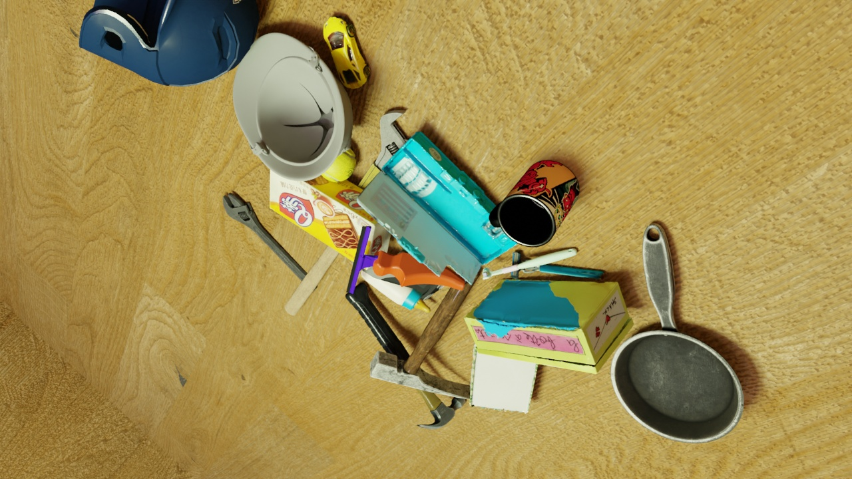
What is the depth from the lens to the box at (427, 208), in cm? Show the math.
Edges: (387, 160), (489, 262)
Actual size across the view ≈ 21.7 cm
Apparent size = sqrt((489 - 387)^2 + (262 - 160)^2) = 144 px
Focal length ≈ 610 px
Depth = focal length * actual size / apparent size = 610 * 21.7 / 144 = 91.9 cm
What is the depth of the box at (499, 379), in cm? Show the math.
Edges: (470, 375), (533, 388)
Actual size across the view ≈ 11.4 cm
Apparent size = sqrt((533 - 470)^2 + (388 - 375)^2) = 64 px
Depth = focal length * actual size / apparent size = 610 * 11.4 / 64 = 108.7 cm
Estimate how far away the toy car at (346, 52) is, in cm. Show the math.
Edges: (332, 16), (360, 87)
Actual size across the view ≈ 11.3 cm
Apparent size = sqrt((360 - 332)^2 + (87 - 16)^2) = 76 px
Depth = focal length * actual size / apparent size = 610 * 11.3 / 76 = 90.7 cm
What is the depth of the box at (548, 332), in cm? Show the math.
Edges: (464, 320), (632, 325)
Actual size across the view ≈ 25.3 cm
Apparent size = sqrt((632 - 464)^2 + (325 - 320)^2) = 168 px
Depth = focal length * actual size / apparent size = 610 * 25.3 / 168 = 91.9 cm
